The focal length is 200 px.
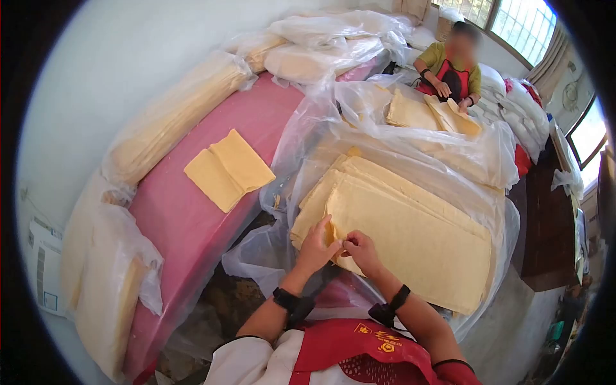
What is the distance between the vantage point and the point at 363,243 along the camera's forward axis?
455mm

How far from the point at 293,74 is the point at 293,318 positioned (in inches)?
34.34

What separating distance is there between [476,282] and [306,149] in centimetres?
81.1

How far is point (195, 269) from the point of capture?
1.544ft

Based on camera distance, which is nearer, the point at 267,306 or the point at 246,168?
the point at 267,306

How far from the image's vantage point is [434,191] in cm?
69.8

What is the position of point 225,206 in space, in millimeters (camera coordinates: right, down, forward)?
(-255, 32, 521)

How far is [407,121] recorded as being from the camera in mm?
803

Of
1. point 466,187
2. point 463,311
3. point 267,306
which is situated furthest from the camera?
point 466,187

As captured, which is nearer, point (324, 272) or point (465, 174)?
point (324, 272)

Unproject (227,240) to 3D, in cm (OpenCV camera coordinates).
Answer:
(-28.1, 14.6, 57.8)

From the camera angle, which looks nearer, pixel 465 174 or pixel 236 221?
pixel 236 221

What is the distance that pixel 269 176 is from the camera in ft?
1.843

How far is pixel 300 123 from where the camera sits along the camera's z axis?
25.06 inches

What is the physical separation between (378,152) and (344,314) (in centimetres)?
56.6

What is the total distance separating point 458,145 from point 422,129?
24.5 cm

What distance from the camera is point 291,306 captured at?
39.1cm

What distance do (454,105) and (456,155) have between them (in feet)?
1.263

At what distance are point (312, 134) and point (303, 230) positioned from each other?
35.2cm

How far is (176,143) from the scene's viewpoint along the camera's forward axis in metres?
0.638

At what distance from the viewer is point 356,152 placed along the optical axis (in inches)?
28.44

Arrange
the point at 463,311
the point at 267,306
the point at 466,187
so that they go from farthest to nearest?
the point at 466,187 → the point at 463,311 → the point at 267,306

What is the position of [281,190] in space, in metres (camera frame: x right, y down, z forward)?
(-0.117, -0.017, 0.693)
